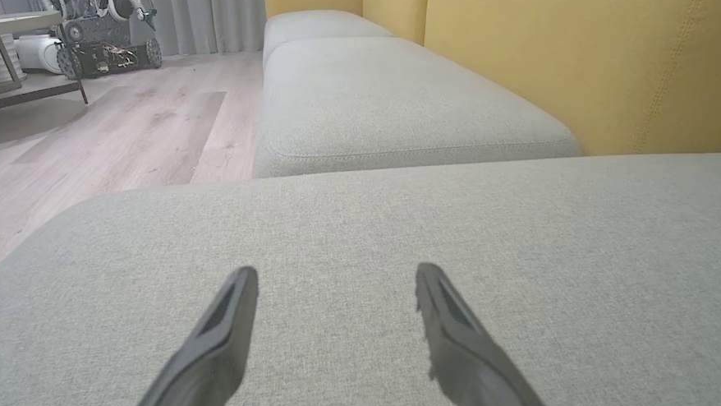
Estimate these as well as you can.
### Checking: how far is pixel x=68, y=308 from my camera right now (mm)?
272

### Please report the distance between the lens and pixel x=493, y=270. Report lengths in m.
0.301

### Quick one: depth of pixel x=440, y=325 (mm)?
84

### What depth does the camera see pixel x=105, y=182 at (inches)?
51.0

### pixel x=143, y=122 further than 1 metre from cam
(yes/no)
Yes

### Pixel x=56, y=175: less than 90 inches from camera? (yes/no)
Yes

